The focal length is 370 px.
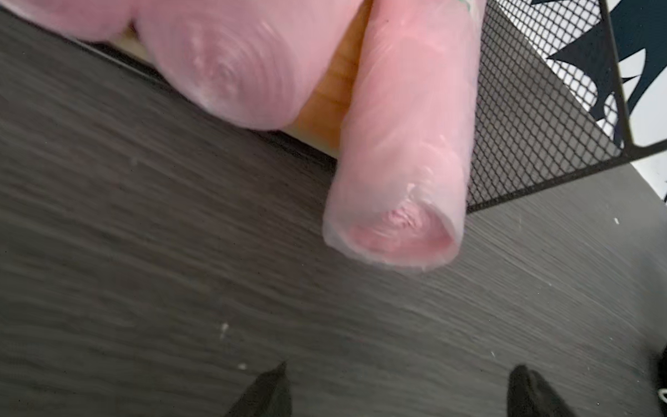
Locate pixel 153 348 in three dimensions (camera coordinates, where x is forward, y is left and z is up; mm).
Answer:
(113, 47, -35)

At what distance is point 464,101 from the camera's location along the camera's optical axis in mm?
122

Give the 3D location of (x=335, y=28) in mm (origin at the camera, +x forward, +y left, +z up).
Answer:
(109, -1, 50)

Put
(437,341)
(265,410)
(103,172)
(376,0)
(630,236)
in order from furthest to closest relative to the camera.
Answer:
(630,236) → (437,341) → (376,0) → (103,172) → (265,410)

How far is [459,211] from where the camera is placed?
4.26 inches

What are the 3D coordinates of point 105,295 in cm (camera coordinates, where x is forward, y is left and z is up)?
(11.0, 5.8, -2.1)

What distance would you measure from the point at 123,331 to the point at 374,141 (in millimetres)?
82

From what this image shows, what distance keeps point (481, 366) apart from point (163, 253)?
0.149 metres

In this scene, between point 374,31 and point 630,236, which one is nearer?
point 374,31

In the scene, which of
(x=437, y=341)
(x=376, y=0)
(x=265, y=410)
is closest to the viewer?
(x=265, y=410)

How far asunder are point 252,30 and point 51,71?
0.208ft

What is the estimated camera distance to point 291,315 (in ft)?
0.441

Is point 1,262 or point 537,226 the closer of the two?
point 1,262

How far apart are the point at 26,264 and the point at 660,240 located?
54.7cm

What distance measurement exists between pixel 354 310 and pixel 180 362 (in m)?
0.061

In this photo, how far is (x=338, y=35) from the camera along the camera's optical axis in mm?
112

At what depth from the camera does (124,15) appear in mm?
98

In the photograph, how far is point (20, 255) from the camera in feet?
0.339

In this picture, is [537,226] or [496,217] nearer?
[496,217]

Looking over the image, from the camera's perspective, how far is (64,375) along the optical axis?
0.336 feet

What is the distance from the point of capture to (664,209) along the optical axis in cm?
43.8

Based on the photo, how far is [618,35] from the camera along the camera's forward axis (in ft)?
1.046

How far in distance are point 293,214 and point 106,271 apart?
0.189 ft
